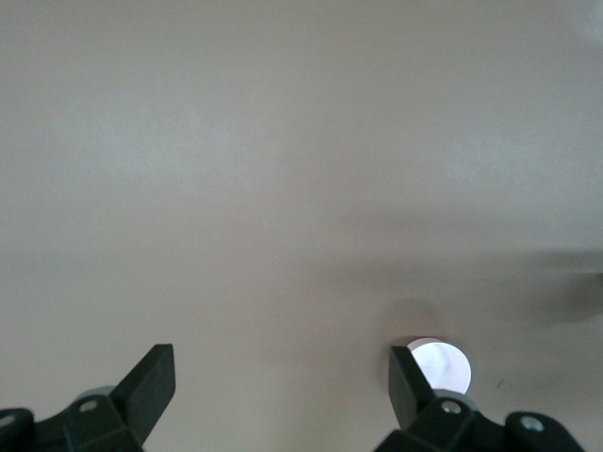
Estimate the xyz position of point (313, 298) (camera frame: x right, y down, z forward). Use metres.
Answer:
(0.015, 0.114, 0.611)

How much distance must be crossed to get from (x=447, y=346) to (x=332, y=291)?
8.36 inches

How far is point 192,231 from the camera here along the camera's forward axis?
59.4 cm

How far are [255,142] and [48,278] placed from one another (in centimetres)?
41.2

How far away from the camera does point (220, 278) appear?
23.81 inches

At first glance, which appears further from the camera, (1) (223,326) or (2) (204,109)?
(1) (223,326)

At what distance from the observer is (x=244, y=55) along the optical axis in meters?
0.559

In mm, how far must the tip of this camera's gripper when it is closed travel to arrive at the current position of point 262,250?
440

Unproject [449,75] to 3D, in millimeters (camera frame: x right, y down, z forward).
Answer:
(227, -241, 567)

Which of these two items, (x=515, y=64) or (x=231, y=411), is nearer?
(x=515, y=64)

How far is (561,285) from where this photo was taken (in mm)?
613

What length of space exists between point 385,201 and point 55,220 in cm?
53.8

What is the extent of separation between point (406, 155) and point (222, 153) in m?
0.292

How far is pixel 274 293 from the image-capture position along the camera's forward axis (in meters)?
0.609

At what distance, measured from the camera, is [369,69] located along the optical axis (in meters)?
0.564

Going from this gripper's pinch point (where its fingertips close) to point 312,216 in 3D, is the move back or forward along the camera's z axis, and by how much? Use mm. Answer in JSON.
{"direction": "forward", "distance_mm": 429}

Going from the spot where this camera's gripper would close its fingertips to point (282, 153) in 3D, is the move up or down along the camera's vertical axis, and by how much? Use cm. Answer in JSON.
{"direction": "up", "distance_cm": 18.3}

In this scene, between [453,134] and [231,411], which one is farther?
[231,411]

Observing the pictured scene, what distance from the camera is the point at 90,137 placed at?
1.877 ft

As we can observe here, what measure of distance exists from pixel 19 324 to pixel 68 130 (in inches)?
13.28

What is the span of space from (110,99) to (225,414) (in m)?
0.558

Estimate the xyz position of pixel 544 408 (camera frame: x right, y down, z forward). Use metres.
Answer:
(0.424, 0.316, 0.641)

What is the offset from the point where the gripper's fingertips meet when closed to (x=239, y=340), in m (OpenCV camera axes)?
(-0.099, 0.125, 0.455)

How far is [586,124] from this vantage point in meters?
0.579

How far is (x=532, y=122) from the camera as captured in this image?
0.577 m
